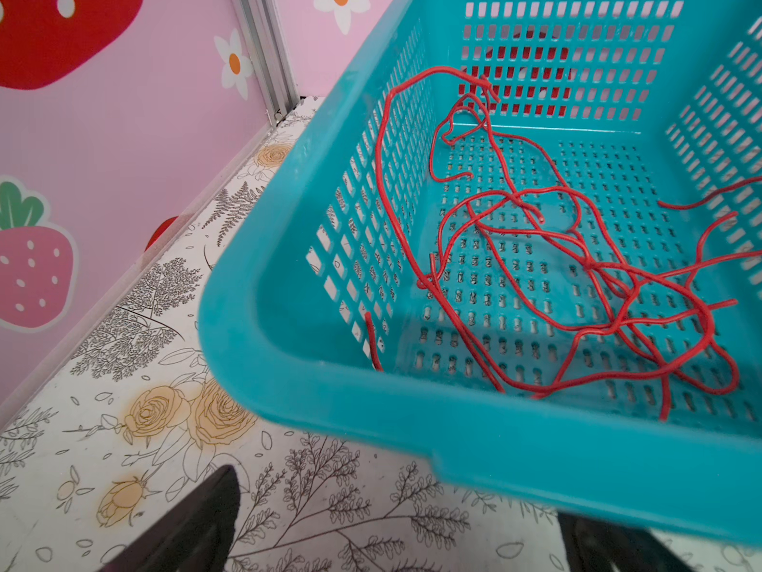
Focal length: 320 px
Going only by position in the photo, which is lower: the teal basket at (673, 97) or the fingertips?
the fingertips
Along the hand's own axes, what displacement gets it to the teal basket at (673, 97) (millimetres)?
right 234 mm, up 106 mm, forward 248 mm
